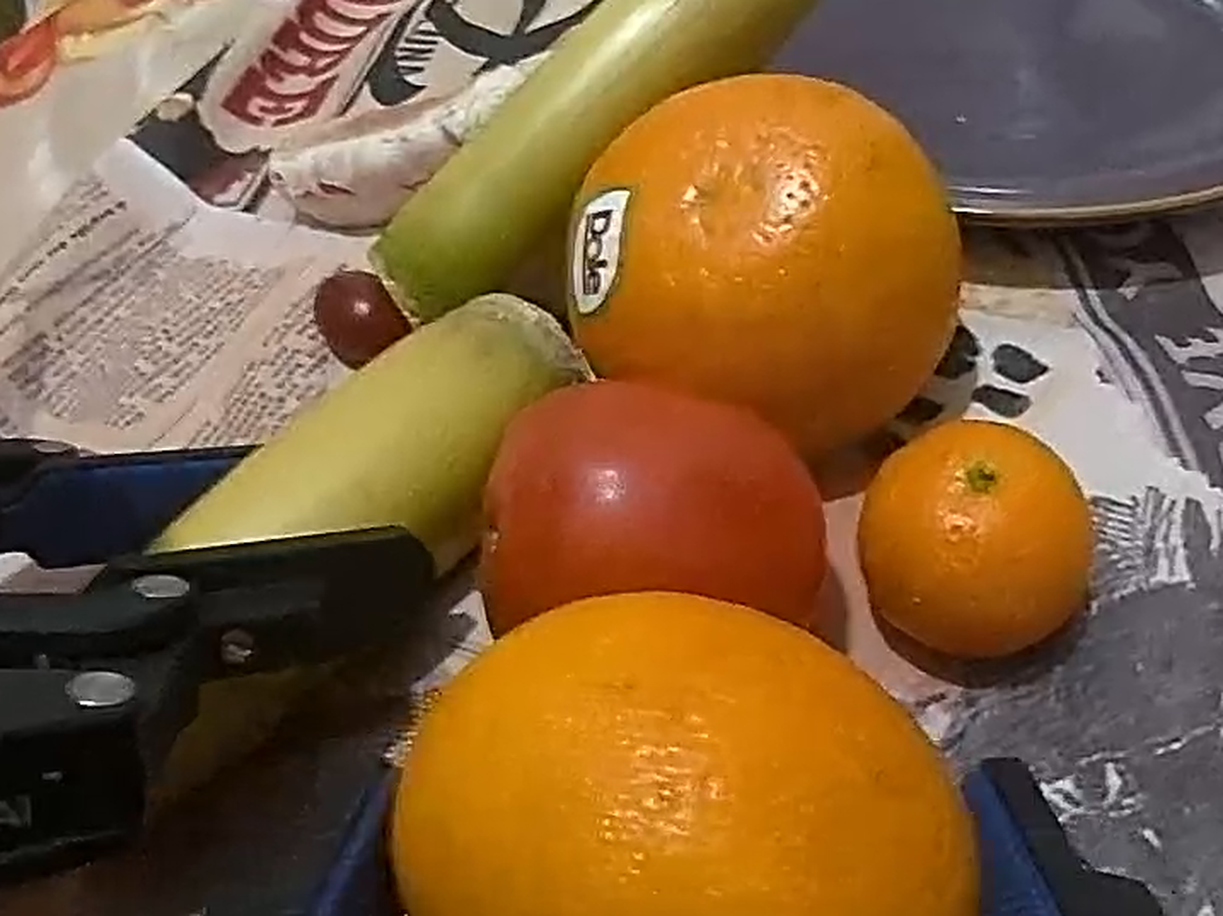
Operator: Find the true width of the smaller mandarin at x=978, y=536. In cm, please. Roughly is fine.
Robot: 3
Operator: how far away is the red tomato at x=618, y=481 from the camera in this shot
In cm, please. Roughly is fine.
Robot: 13
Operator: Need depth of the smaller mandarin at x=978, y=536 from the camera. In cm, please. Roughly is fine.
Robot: 14
